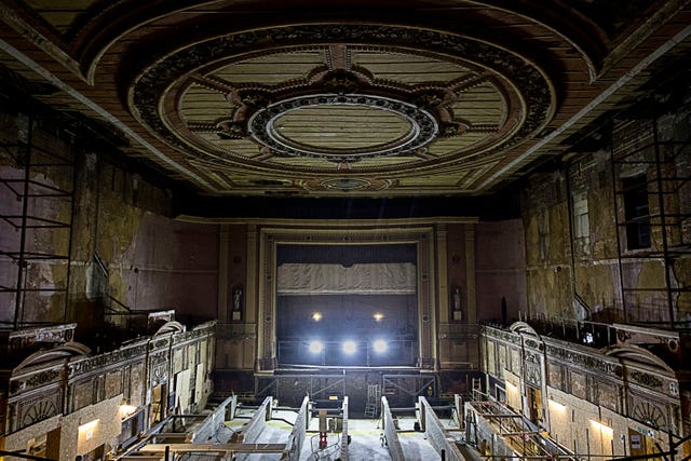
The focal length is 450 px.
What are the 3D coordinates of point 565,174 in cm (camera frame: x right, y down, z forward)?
(585, -150, 1211)

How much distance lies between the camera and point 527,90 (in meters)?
7.48

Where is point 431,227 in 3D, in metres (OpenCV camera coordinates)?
(3.31, -0.12, 17.52)

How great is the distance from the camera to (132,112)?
27.9 ft

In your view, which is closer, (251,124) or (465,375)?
(251,124)

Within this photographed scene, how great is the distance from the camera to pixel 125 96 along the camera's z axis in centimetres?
765

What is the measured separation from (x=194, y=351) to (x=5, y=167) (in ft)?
27.7

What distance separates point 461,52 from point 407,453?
10245 millimetres

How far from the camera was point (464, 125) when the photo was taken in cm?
941

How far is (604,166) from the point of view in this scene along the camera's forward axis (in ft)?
33.7

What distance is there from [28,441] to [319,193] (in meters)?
11.6

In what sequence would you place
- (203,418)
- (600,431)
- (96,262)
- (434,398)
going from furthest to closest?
1. (434,398)
2. (203,418)
3. (96,262)
4. (600,431)

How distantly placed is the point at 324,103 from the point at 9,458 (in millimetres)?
7500

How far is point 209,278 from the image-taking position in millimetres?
17141

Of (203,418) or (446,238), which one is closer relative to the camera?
(203,418)

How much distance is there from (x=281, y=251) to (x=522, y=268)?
379 inches

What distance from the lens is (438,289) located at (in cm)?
1711

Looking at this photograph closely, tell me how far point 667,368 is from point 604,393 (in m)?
2.33

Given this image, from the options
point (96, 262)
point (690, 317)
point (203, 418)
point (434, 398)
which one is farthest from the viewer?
point (434, 398)

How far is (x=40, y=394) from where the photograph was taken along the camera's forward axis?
25.2 feet

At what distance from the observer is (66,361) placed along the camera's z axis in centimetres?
826

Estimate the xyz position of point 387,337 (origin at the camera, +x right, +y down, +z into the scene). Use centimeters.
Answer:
(175, 451, 1917)

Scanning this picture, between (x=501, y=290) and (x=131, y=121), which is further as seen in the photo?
(x=501, y=290)
